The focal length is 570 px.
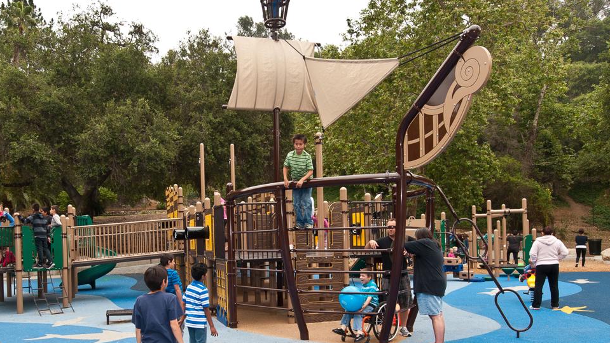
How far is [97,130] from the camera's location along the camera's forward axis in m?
23.6

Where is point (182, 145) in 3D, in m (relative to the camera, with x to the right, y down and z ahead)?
(-5.62, -1.20, 25.94)

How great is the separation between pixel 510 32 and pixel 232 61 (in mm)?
12891

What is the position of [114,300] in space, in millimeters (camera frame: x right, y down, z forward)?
(-5082, 3450, 14639)

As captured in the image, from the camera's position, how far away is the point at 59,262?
13.4 metres

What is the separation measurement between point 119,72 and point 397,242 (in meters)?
21.6

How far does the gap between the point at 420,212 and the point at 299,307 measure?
1614 cm

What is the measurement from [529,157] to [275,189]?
31.4m

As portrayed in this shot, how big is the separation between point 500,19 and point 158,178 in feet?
50.8

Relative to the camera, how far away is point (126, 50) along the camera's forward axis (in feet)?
88.5

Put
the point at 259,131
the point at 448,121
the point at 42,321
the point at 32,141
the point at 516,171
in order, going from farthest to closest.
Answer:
1. the point at 516,171
2. the point at 259,131
3. the point at 32,141
4. the point at 42,321
5. the point at 448,121

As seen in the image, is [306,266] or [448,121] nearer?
[448,121]

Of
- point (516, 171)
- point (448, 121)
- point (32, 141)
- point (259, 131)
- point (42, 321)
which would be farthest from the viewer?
point (516, 171)

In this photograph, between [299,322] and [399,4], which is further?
[399,4]

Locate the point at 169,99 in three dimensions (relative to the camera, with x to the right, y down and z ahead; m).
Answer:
(-6.59, -3.50, 27.65)

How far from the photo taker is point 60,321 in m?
11.1

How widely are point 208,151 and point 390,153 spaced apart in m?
8.74

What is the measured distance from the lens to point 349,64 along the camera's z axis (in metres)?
12.0

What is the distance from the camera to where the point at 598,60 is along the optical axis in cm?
5142

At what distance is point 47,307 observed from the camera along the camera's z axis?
42.8ft

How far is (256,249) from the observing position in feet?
39.0

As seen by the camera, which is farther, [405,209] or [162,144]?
[162,144]

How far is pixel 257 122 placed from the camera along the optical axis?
29466 millimetres
